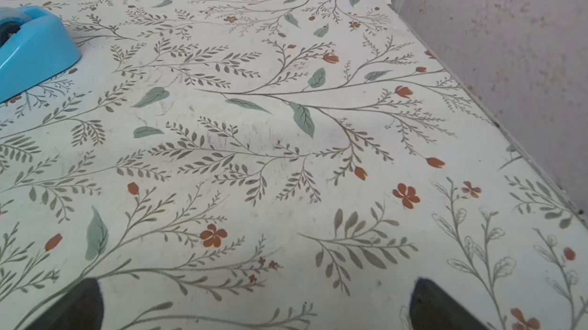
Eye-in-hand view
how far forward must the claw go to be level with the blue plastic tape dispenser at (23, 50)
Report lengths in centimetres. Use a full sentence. Along the tool axis, the blue plastic tape dispenser at (23, 50) sits beyond the tool tip by 19.4 cm.
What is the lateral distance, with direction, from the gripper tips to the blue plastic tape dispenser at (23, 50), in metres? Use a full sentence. The left/right displacement of the blue plastic tape dispenser at (23, 50) relative to the tool tip is 0.197 m left.
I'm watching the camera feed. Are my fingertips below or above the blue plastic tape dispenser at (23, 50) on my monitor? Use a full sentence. The fingertips appear below the blue plastic tape dispenser at (23, 50) in the photo.
